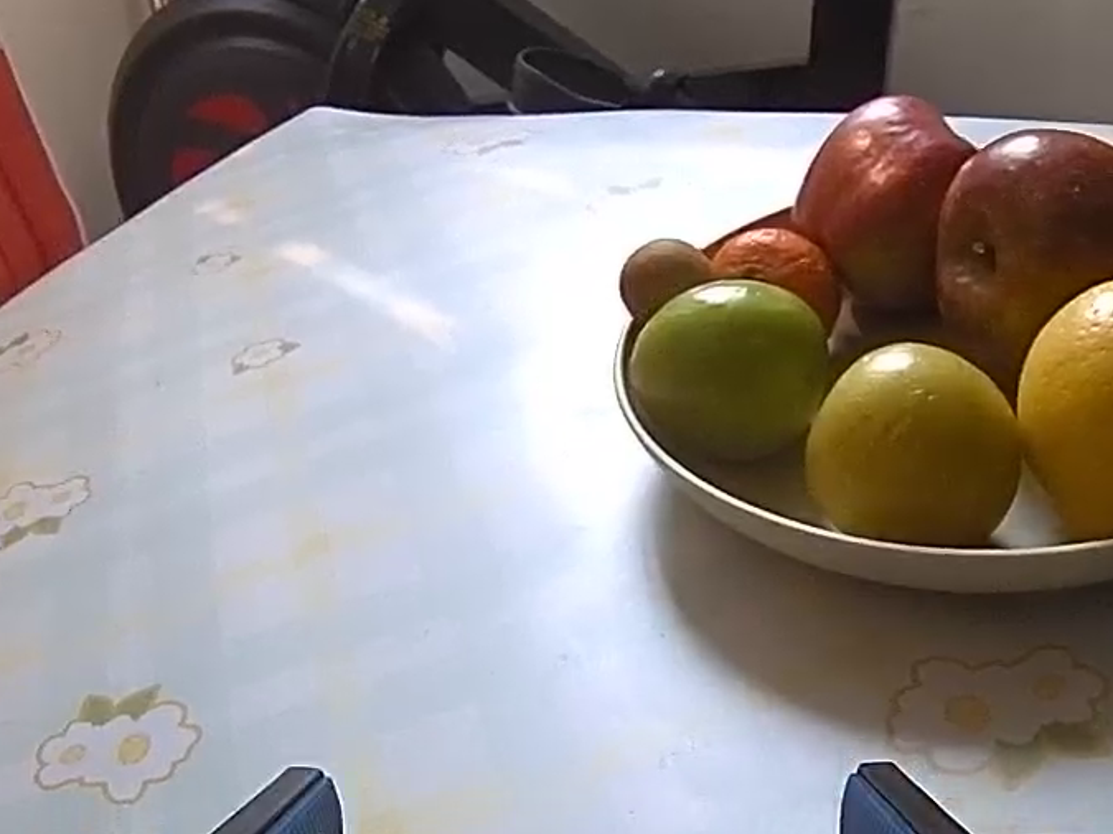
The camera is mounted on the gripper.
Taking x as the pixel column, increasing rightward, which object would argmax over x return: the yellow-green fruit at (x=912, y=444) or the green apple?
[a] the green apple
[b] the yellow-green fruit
[b] the yellow-green fruit
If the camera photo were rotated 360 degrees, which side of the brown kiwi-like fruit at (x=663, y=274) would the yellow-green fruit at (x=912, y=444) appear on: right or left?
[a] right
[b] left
[a] right
